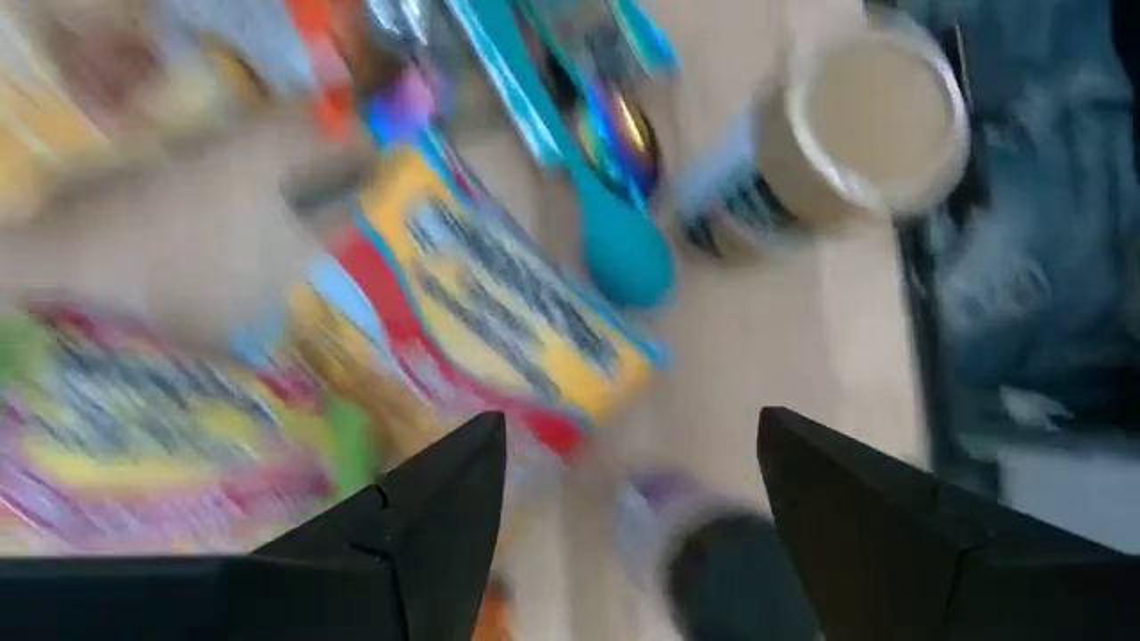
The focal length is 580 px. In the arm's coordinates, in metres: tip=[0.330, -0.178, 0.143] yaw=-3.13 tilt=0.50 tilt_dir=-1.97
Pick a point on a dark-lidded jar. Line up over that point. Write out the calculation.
Dark-lidded jar: at (722, 579)
Spot straight below the gripper: (538, 408)
Gap right in the image ≈ 0.039 m
Gap up in the image ≈ -0.044 m
Image right, in the arm's axes = (cos(yaw), sin(yaw)) = (cos(-3.13), sin(-3.13)) = (-1.000, -0.012)
Image up, in the arm's axes = (-sin(yaw), cos(yaw)) = (0.012, -1.000)
Move = gap right · image right + gap up · image up = 0.039 · (-1.000, -0.012) + (-0.044) · (0.012, -1.000) = (-0.040, 0.044) m
Goal = tip + move = (0.330, -0.178) + (-0.040, 0.044) = (0.290, -0.134) m
Length of the move = √((-0.040)² + 0.044²) = 0.059 m
Lined up to begin with (within 0.02 m)? 0.059 ≥ 0.02, so no
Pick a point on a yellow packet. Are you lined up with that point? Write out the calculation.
Yellow packet: at (481, 285)
Spot straight below the gripper: (538, 408)
Gap right in the image ≈ -0.021 m
Gap up in the image ≈ 0.047 m
Image right, in the arm's axes = (cos(yaw), sin(yaw)) = (cos(-3.13), sin(-3.13)) = (-1.000, -0.012)
Image up, in the arm's axes = (-sin(yaw), cos(yaw)) = (0.012, -1.000)
Move = gap right · image right + gap up · image up = -0.021 · (-1.000, -0.012) + 0.047 · (0.012, -1.000) = (0.022, -0.047) m
Goal = tip + move = (0.330, -0.178) + (0.022, -0.047) = (0.352, -0.225) m
Length of the move = √(0.022² + (-0.047)²) = 0.052 m
Lined up (within 0.02 m)? 0.052 ≥ 0.02, so no
